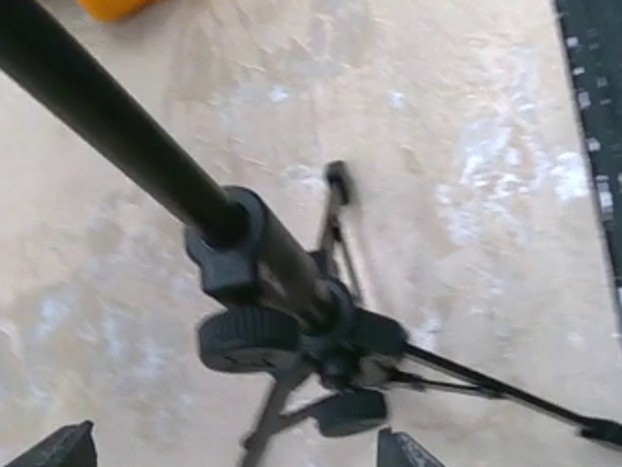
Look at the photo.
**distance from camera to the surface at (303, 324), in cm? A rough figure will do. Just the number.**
20

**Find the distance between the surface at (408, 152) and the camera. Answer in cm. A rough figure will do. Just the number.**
35

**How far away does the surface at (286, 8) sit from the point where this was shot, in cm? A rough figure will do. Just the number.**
39

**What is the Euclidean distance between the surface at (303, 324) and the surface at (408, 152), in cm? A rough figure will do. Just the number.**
17

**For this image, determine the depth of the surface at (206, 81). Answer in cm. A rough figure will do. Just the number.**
39

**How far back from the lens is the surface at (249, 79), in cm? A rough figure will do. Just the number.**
38

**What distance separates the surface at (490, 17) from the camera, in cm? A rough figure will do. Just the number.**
36

